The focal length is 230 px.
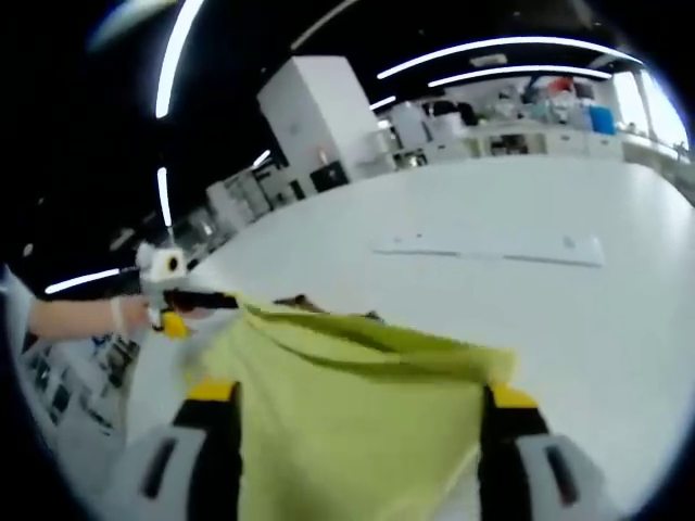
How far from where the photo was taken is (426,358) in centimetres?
14.6

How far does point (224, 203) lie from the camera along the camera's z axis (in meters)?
4.79

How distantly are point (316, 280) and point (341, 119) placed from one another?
2.76m

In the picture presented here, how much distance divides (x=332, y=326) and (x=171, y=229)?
585.9cm

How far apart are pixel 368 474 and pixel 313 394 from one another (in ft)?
0.27

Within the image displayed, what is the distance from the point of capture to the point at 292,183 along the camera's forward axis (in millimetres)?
3069

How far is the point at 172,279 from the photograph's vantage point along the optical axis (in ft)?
0.87

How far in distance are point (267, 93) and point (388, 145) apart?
6.290 feet

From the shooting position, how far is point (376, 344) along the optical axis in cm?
17.9

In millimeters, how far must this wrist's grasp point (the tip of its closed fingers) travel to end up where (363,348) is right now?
54

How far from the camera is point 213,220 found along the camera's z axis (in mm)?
4683

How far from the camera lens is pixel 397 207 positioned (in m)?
0.47

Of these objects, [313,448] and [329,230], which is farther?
[329,230]

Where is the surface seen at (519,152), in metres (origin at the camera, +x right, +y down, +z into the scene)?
(3.063, -2.418, 2.985)

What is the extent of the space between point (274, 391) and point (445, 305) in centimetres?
17.3

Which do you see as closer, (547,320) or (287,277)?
(547,320)

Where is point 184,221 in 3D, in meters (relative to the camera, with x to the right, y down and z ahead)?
(-4.110, -1.389, 4.142)

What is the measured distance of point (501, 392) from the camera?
85 mm

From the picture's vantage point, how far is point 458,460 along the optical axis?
0.276ft

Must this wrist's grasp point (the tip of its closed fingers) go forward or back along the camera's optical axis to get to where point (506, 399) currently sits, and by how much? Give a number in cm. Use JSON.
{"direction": "back", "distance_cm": 5.0}

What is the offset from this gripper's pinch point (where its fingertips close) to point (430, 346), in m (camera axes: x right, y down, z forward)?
(0.041, -0.008, 0.025)

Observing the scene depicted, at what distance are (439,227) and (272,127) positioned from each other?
3344 millimetres

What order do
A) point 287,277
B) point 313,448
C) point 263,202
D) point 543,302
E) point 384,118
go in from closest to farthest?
point 313,448
point 543,302
point 287,277
point 384,118
point 263,202

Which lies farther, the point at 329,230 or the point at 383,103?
the point at 383,103

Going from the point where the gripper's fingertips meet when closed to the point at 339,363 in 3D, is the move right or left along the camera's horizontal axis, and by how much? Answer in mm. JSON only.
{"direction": "left", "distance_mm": 26}

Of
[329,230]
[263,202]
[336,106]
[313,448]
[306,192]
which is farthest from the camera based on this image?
[263,202]

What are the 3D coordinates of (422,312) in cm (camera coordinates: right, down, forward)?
(6.0, 2.9, 20.0)
